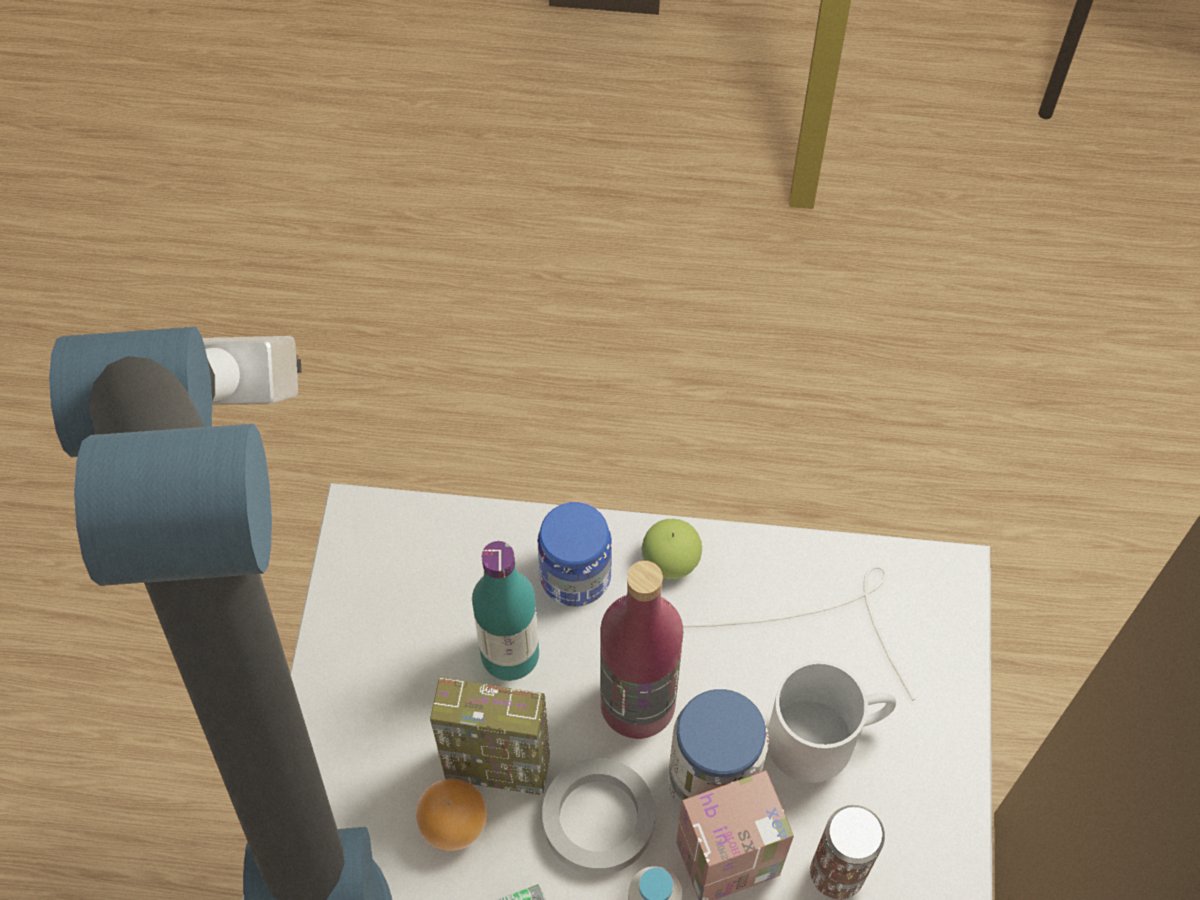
The box @ (491, 735) has a depth from the camera of 4.9 ft.
Of the spot at (208, 7) and the can @ (847, 851), the shallower in depth is the can @ (847, 851).
Comparing the spot at (206, 715) with the spot at (609, 503), the nearer to the camera is the spot at (206, 715).
The picture puts the spot at (150, 695) at a depth of 8.7 ft.
The distance between the camera and the spot at (700, 738) comes out to 5.0 ft.
